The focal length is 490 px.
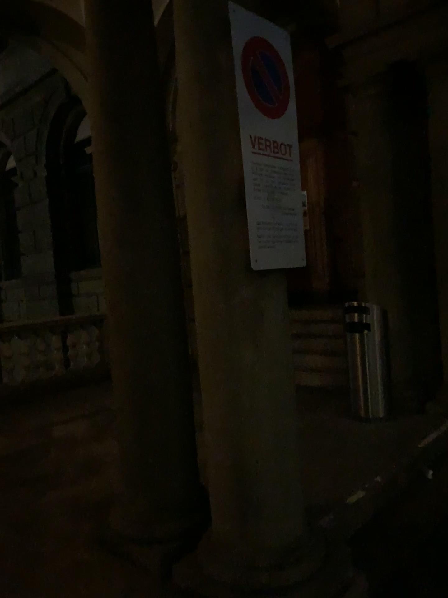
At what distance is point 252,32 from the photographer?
201 cm

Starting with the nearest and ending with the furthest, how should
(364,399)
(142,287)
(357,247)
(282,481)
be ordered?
(282,481)
(142,287)
(364,399)
(357,247)

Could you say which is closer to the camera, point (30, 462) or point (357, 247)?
point (30, 462)

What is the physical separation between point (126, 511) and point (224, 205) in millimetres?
1658

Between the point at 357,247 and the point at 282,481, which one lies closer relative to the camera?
the point at 282,481

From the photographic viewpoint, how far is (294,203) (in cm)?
212

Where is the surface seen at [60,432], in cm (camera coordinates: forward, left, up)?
(455, 149, -128)

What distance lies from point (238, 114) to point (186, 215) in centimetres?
46

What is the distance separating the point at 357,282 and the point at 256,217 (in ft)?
10.0

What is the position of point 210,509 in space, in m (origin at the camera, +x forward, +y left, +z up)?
(2.16, 0.06, -0.94)

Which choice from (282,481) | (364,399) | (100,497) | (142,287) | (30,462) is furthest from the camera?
(364,399)

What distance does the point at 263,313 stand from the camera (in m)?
2.02

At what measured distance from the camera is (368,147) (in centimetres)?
469

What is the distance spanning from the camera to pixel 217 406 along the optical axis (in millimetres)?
2059

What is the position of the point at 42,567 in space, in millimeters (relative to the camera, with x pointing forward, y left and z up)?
(2410, 881, -1339)

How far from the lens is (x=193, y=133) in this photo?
204cm

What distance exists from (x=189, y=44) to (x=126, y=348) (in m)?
1.41

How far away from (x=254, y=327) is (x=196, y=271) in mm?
351

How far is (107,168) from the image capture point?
8.09ft

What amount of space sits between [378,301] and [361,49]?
2357 millimetres

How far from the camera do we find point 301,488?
219 centimetres

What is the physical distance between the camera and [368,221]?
4723mm
